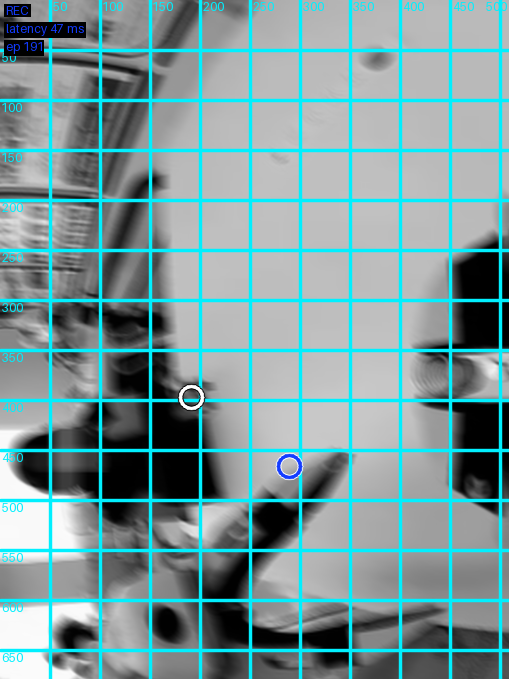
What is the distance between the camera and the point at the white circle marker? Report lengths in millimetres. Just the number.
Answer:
593
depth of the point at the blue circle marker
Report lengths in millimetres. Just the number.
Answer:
421
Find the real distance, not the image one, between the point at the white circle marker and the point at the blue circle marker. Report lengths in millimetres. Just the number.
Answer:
238
